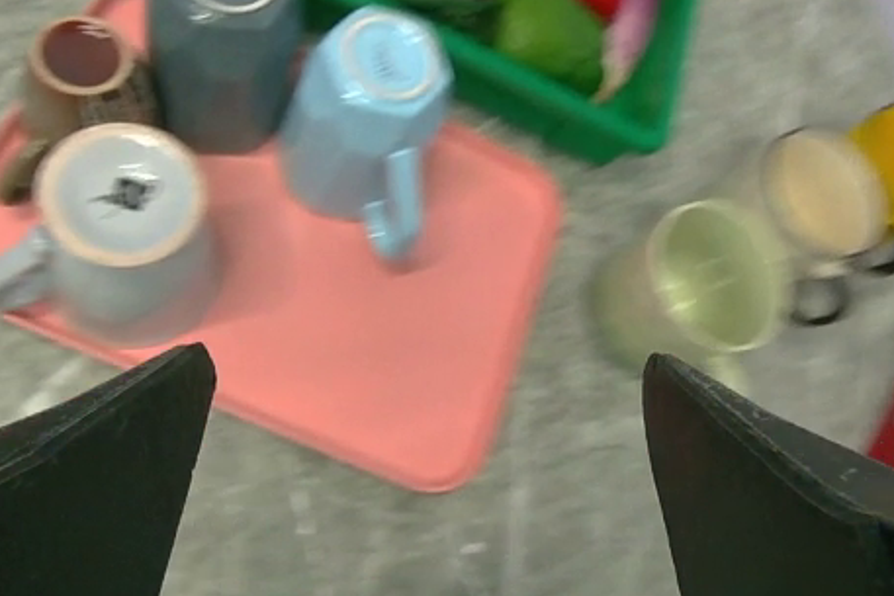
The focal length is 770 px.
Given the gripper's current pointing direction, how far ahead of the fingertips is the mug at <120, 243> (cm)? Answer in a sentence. Along where the gripper points, the separation between its tips and the mug at <120, 243> is 12.9 cm.
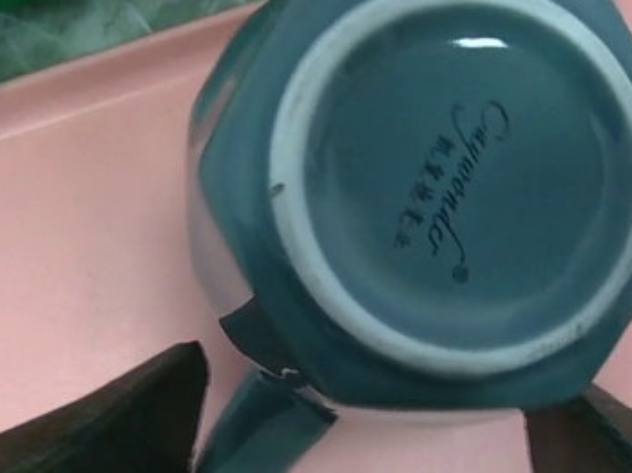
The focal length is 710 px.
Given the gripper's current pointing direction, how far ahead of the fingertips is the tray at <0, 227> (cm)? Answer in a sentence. Along where the gripper points, the separation between its tips and the tray at <0, 227> is 4.4 cm.
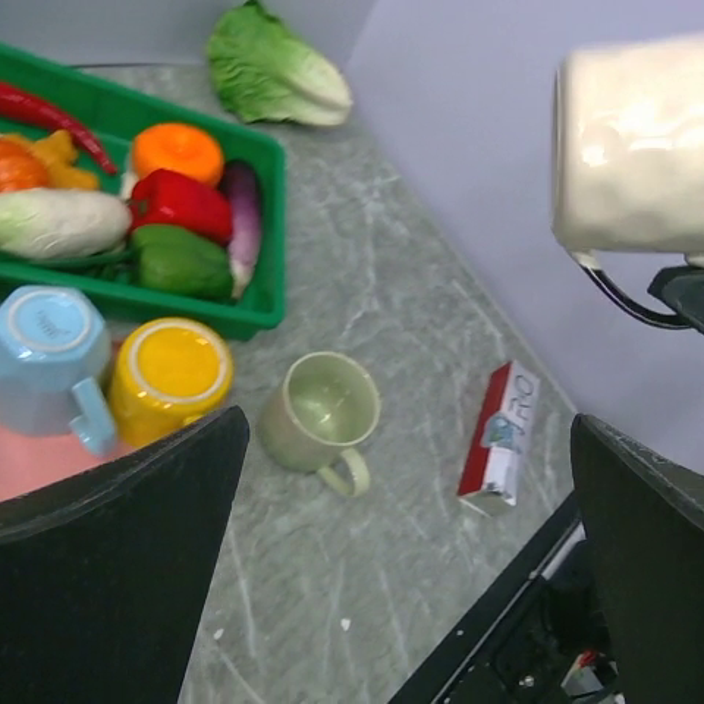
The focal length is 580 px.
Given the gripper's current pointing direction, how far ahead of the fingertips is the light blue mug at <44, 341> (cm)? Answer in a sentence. Along where the gripper points, the separation between its tips and the light blue mug at <44, 341> is 15.7 cm.
